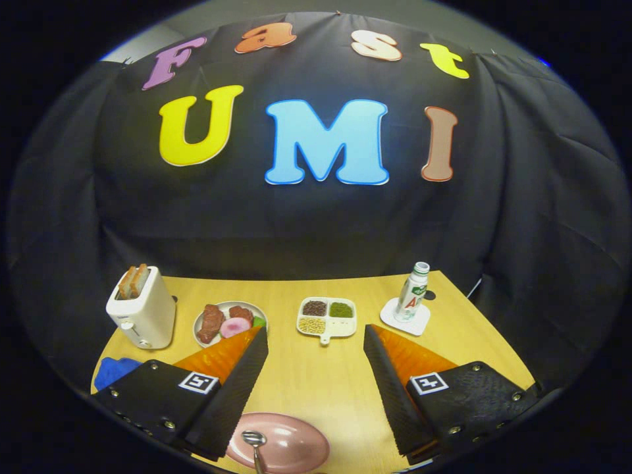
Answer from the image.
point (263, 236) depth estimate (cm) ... 69
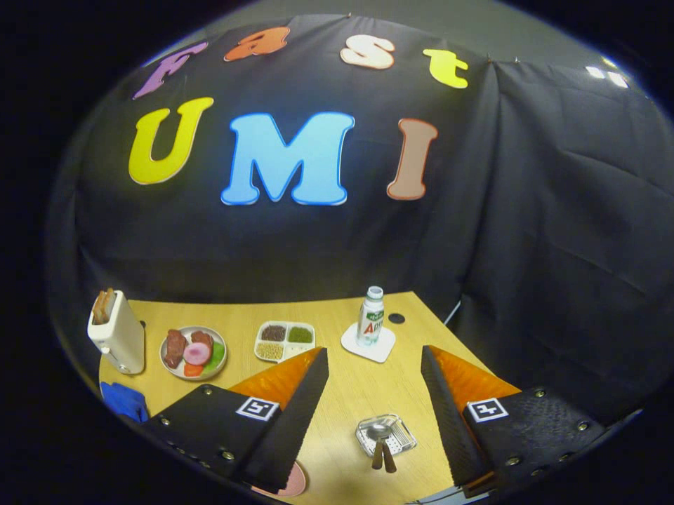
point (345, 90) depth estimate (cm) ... 50
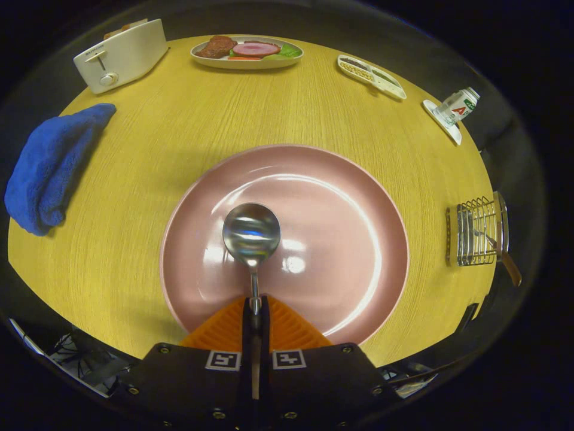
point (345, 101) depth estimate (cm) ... 25
